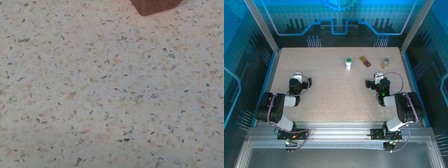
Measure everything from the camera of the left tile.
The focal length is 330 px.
**Is the spot at (109, 71) nearer than 100 millimetres to the camera or not?**
no

**Can you tell how far the spot at (209, 24) is from the camera? A rough figure will do.**
240 millimetres

**How far off is the spot at (134, 123) from whoever took this picture? A rough figure will do.**
191 millimetres

**So is the spot at (172, 127) further from the camera than 100 millimetres, would you say?**
yes

**What's the z-distance of the spot at (166, 128) from the camera? A rough figure will do.**
188 millimetres

